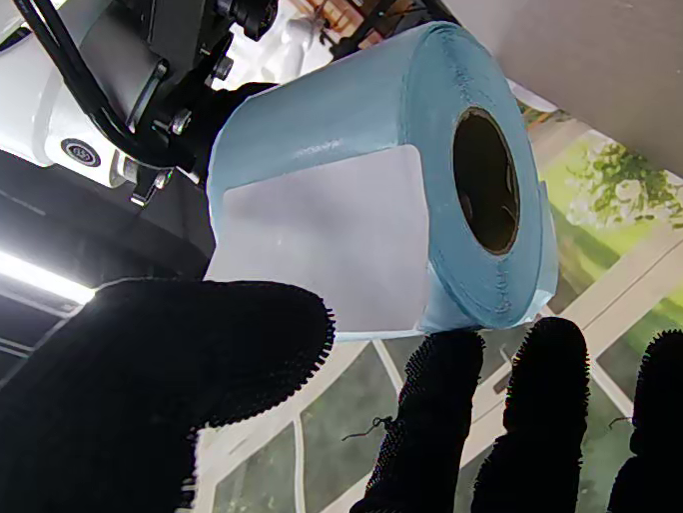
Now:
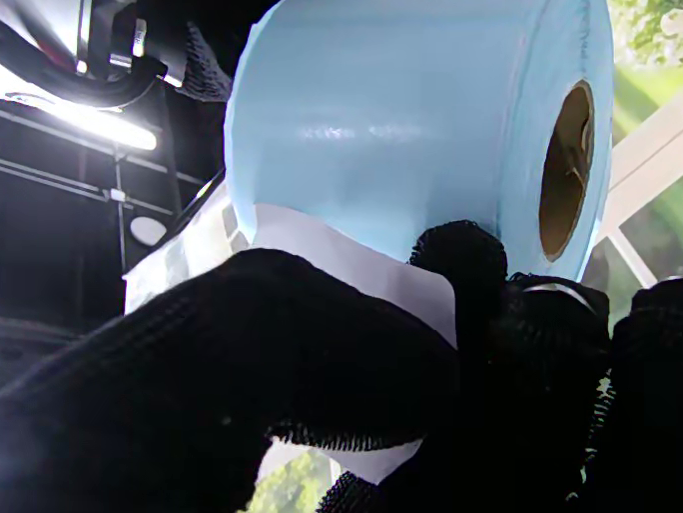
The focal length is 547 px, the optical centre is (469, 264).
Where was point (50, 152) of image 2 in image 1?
[27, 324]
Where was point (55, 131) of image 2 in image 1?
[37, 304]
